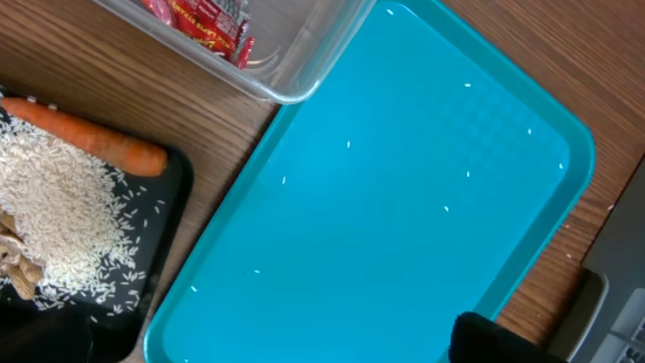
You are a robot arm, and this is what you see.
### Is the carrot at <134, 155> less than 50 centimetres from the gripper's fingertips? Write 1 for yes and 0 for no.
1

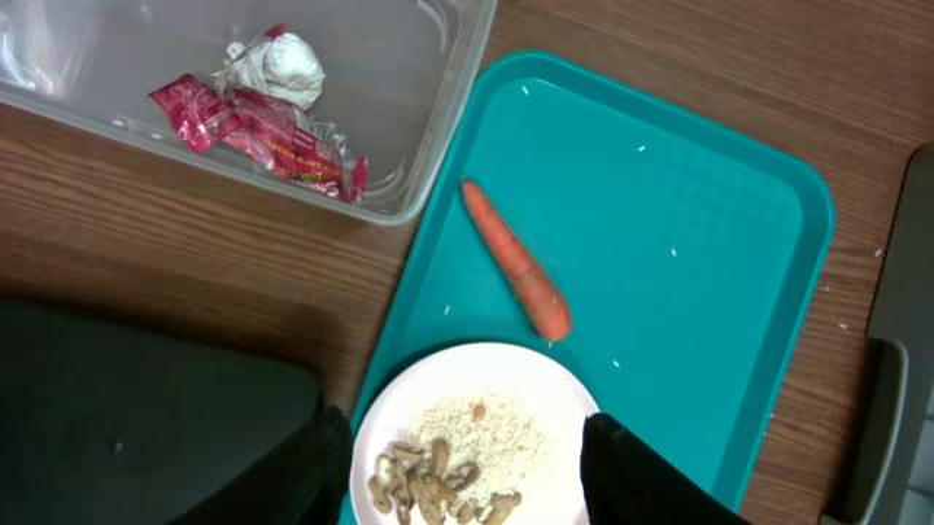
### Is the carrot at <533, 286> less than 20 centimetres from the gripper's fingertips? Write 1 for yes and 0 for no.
0

